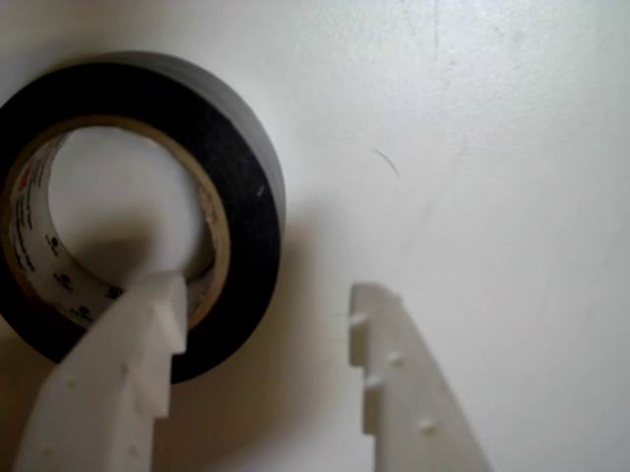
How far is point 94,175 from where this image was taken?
0.372 ft

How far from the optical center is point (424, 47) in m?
0.099

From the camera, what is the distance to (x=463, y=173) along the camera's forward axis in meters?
0.111

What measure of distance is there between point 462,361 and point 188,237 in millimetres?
160

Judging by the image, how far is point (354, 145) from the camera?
4.28 inches

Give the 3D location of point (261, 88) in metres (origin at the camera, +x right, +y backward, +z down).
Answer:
(-0.020, -0.104, -0.063)

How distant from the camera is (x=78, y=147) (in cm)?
11.0

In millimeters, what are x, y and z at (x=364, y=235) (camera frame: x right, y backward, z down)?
(28, -118, 0)

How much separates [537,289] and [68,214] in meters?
0.238

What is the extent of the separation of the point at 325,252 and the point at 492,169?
0.085 metres

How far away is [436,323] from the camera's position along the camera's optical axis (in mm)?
128

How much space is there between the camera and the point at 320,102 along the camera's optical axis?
105 mm

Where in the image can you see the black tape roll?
(240, 198)

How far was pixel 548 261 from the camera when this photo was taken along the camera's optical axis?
12.0 cm

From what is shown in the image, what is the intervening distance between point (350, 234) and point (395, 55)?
7.8cm
